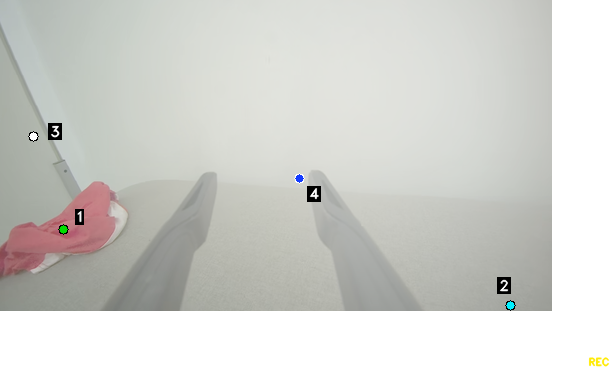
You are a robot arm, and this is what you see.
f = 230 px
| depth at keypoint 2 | 17.1 centimeters |
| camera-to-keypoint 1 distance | 33.4 centimeters |
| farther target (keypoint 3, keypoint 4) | Keypoint 3 |
